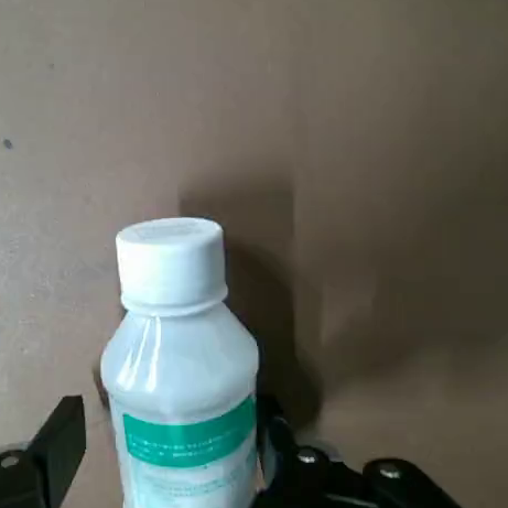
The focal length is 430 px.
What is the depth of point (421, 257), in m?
0.130
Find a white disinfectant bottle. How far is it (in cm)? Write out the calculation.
Position in the image: (181, 357)
Edge pixels: (101, 370), (257, 370)
Size in pixels = 257 - 101 = 156 px
Actual size ≈ 4.3 cm
Depth = focal length × actual size / size in pixels = 430 × 4.3 / 156 = 11.9 cm
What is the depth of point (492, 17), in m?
0.108
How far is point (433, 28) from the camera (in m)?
0.110
